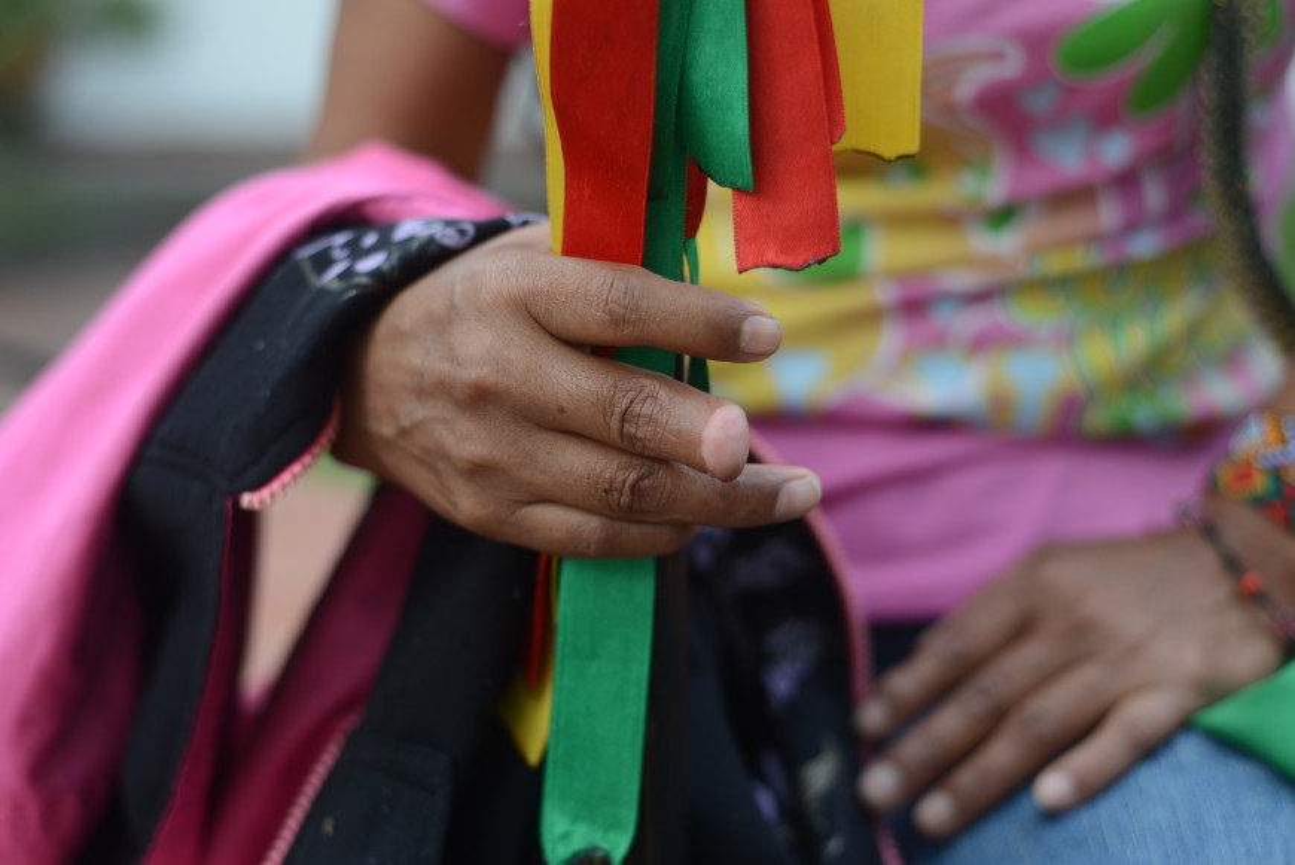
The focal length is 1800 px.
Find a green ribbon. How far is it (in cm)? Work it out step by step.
Pixel: (597, 707)
Edges: (585, 859), (612, 559)
Size in the image = √((612 − 585)² + (859 − 559)²) = 301 px
True size ≈ 8.5 cm
Depth = focal length × true size ÷ size in the image = 1800 × 8.5 ÷ 301 = 50.8 cm
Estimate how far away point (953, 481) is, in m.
0.702
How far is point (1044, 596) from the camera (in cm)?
65.2
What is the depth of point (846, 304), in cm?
68.9
